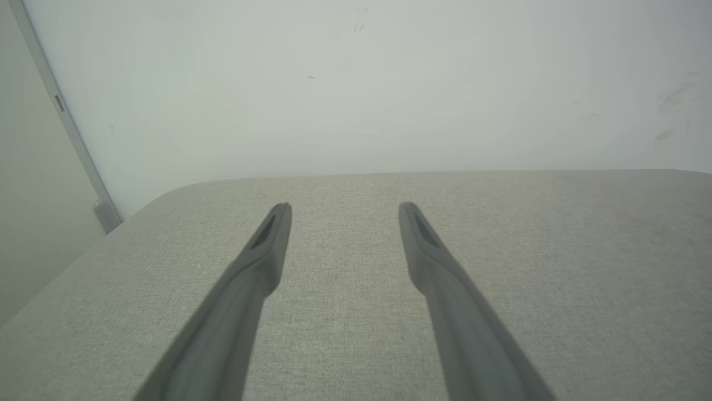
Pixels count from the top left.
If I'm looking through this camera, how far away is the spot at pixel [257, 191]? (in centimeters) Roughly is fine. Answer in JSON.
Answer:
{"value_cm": 47}
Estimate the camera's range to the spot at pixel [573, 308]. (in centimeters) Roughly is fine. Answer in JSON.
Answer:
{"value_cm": 23}
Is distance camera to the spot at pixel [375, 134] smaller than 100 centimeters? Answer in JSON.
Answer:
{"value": true}
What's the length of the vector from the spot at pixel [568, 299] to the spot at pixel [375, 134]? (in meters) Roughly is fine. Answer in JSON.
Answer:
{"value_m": 0.50}
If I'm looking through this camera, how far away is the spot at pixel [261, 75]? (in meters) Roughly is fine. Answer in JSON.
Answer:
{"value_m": 0.60}
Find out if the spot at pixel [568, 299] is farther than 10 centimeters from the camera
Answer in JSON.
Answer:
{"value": true}
